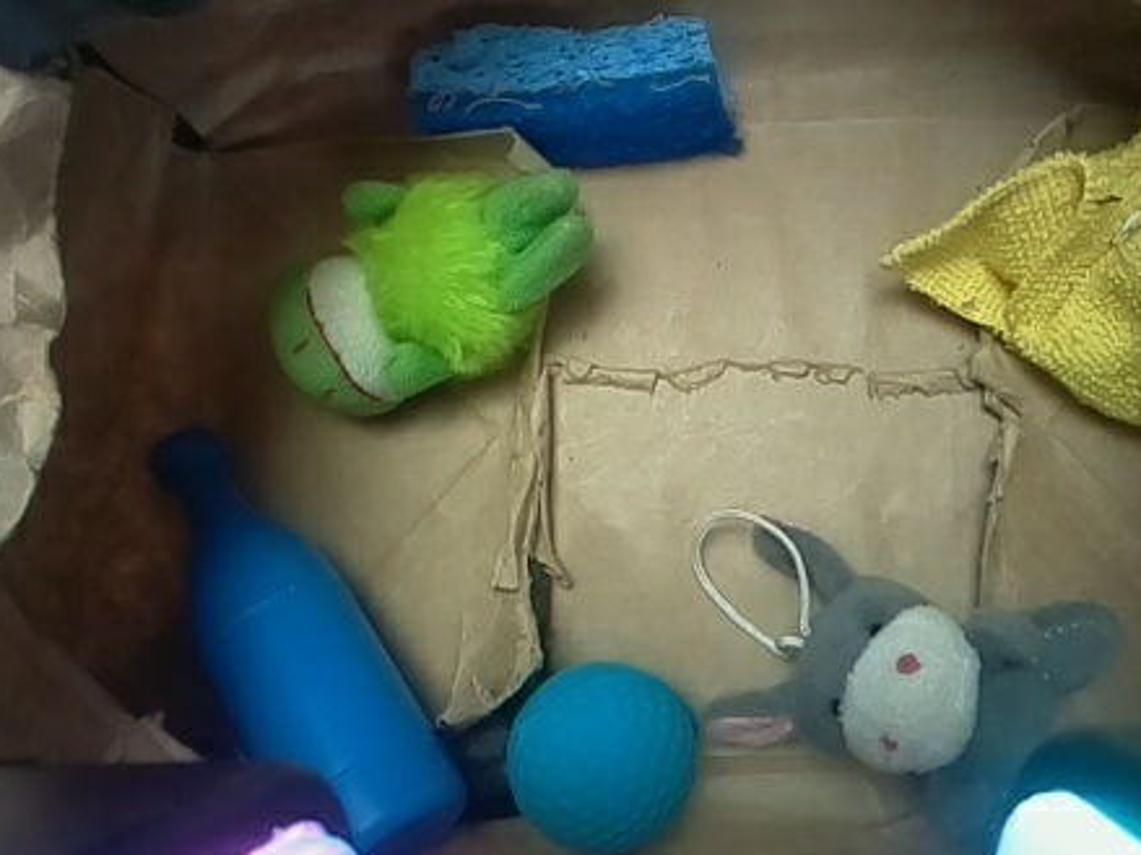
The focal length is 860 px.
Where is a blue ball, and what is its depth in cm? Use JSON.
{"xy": [601, 747], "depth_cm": 17.2}
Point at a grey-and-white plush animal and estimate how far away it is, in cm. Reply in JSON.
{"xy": [895, 687], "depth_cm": 15.9}
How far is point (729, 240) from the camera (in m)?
0.206
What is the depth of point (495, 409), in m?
0.207
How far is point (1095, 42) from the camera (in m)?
0.194
